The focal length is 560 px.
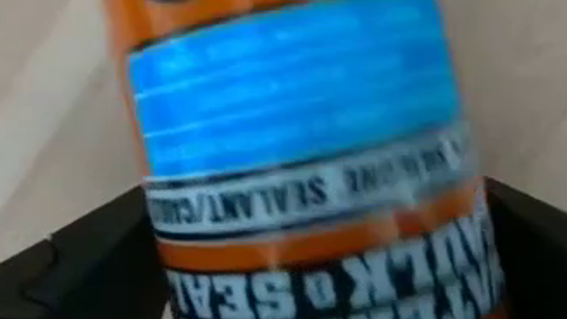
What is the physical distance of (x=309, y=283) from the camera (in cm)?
7.1

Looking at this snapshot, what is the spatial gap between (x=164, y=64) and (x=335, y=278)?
1.37 inches

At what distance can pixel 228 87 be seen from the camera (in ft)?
0.229

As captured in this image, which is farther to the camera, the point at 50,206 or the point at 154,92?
the point at 50,206

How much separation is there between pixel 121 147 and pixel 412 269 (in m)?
0.065

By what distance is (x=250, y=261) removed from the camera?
0.072 metres

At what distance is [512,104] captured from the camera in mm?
106

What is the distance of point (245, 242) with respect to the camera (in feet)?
0.237

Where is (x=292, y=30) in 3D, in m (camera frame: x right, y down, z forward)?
(0.001, -0.016, 0.069)

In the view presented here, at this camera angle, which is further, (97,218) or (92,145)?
(92,145)

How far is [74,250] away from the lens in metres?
0.073

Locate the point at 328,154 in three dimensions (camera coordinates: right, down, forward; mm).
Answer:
(5, -1, 70)

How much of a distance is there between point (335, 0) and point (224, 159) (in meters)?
0.024

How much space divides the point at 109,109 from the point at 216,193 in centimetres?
4.9

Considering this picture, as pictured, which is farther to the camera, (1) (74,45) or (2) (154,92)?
(1) (74,45)

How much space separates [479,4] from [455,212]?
0.158ft

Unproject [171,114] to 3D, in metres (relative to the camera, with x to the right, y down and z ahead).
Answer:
(-0.015, -0.006, 0.073)

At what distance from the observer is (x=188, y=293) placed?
79 millimetres

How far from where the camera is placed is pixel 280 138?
69mm

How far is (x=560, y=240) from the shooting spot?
7.8cm

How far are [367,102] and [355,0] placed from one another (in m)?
0.013
